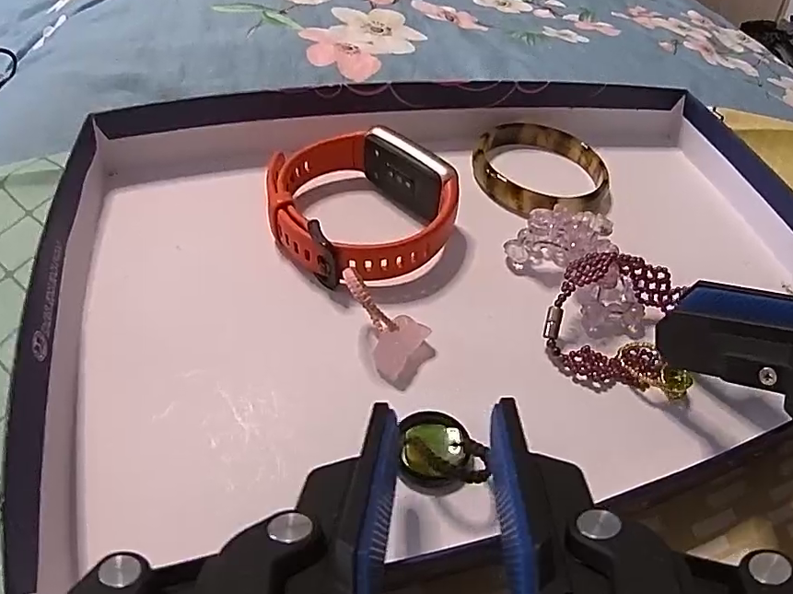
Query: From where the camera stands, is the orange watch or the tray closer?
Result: the tray
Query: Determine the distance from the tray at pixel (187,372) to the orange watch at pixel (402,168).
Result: about 0.106 m
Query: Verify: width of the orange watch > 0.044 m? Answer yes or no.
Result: yes
